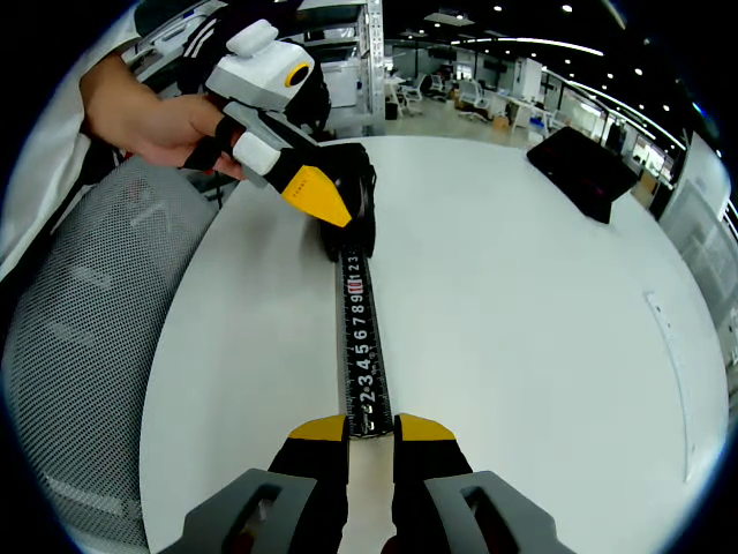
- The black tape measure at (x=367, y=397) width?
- around 2.5 centimetres
